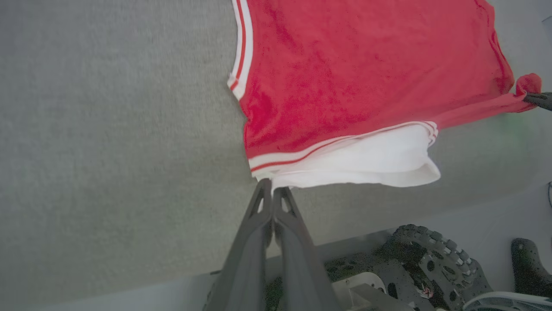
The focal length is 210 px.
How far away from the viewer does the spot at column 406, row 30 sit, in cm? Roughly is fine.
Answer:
It's roughly 26 cm from the lens.
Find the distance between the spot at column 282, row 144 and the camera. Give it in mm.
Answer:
The depth is 214 mm.
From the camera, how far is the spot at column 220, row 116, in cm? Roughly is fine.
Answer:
About 20 cm from the camera.
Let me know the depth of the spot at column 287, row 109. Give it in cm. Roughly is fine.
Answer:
The depth is 22 cm.
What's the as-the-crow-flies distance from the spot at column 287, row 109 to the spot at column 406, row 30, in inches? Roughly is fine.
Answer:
About 8 in apart.
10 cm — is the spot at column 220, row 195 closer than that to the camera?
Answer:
no
